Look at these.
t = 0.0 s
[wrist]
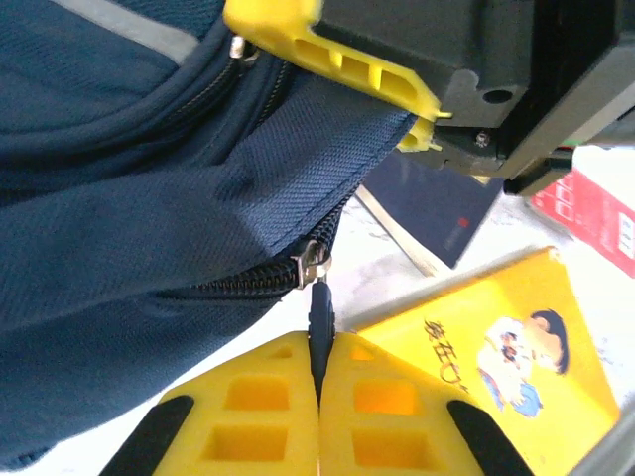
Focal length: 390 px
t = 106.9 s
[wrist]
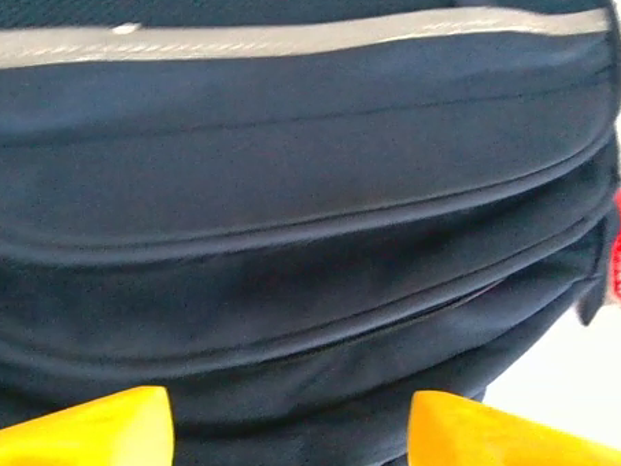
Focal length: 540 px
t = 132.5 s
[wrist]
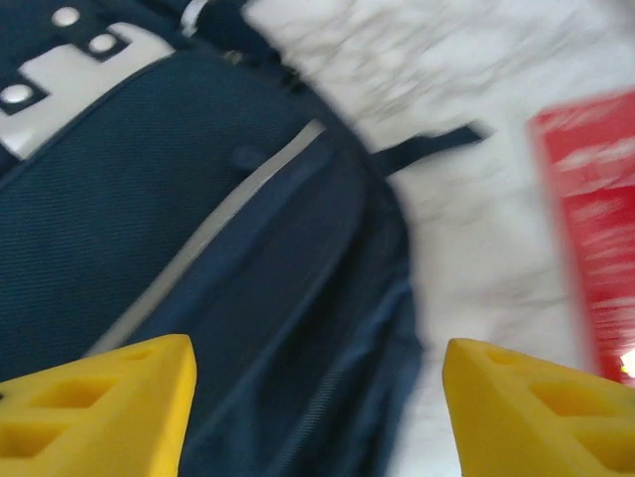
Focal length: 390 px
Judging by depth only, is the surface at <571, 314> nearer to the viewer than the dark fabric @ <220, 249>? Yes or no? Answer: no
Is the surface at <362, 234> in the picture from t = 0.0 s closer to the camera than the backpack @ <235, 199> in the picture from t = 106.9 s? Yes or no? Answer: no
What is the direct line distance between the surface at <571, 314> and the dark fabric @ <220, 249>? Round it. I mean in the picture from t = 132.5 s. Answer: 28 cm
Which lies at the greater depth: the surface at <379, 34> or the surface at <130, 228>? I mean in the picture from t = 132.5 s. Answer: the surface at <379, 34>
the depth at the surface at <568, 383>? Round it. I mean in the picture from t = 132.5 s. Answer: 7 cm
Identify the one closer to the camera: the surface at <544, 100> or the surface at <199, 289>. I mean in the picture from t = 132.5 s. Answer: the surface at <199, 289>
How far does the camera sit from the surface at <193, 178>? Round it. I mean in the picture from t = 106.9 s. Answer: 13 cm
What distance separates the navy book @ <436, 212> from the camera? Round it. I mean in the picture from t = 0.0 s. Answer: 26 cm
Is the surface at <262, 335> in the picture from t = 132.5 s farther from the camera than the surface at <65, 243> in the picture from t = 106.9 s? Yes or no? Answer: yes
